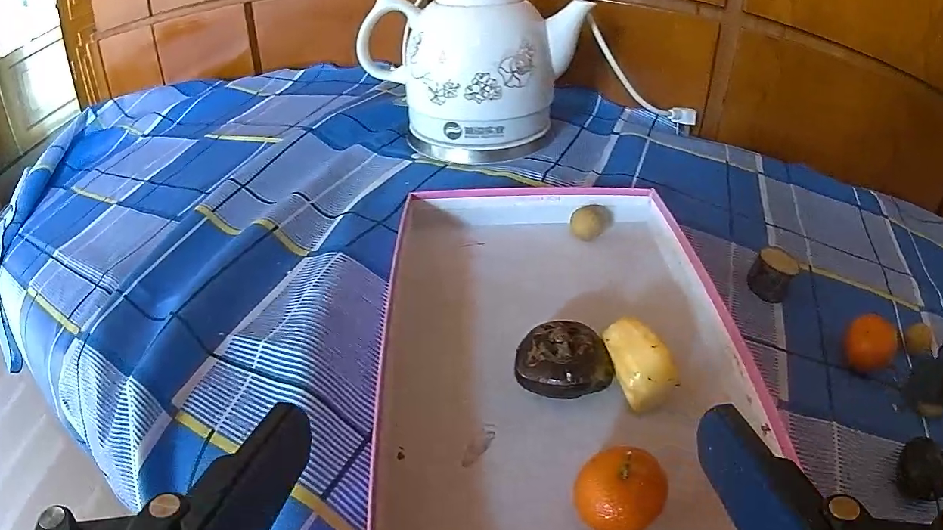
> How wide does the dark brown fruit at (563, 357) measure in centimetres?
Just about 4.8 cm.
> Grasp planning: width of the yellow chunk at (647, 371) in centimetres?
Close to 2.9 cm.
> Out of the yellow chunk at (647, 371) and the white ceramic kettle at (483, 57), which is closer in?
That's the yellow chunk.
